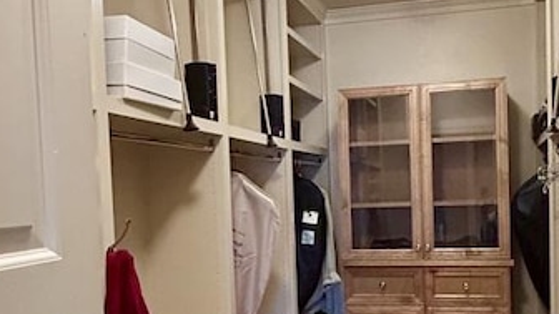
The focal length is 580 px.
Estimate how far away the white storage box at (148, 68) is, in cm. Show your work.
Edge pixels: (131, 17), (132, 100)
Real size: about 23.4 cm
Size in the image = sqrt((132 - 131)^2 + (100 - 17)^2) = 83 px
Distance = focal length * real size / size in the image = 580 * 23.4 / 83 = 163.5 cm
